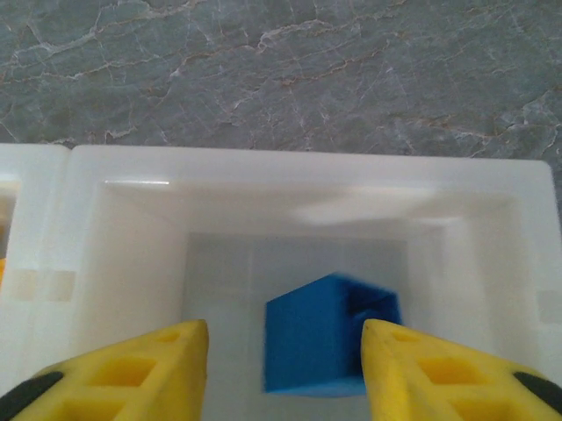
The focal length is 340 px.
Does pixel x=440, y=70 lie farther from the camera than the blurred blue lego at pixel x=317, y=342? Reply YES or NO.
YES
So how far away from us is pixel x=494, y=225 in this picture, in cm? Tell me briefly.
The camera sees pixel x=494, y=225 at a depth of 8.5 cm.
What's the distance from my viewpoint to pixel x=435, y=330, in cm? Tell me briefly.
The camera sees pixel x=435, y=330 at a depth of 11.9 cm.
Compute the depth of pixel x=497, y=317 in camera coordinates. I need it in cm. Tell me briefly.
Pixel x=497, y=317 has a depth from the camera of 8.3 cm.
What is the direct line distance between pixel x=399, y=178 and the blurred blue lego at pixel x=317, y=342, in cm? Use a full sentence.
Taking depth into account, pixel x=399, y=178 and the blurred blue lego at pixel x=317, y=342 are 6.2 cm apart.
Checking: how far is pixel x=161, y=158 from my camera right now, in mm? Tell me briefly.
Pixel x=161, y=158 appears at a camera distance of 85 mm.
